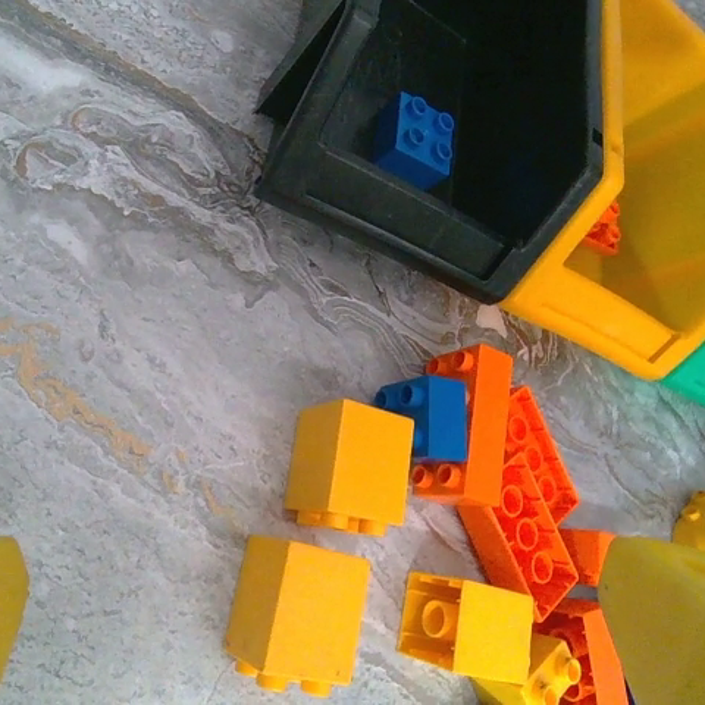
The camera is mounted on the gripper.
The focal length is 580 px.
The arm must reach the small blue plastic brick @ [432, 400], starting from the yellow-orange lego @ [294, 624]; which direction across the image is that, right or left?

right

Put a dot at the midpoint of the small blue plastic brick @ [432, 400] and the yellow-orange lego @ [294, 624]: is the small blue plastic brick @ [432, 400] to the dot's left or right?

right

If I pad the canvas so the black bin @ [510, 66] ends up centred, which side needs no padding, right or left?

left

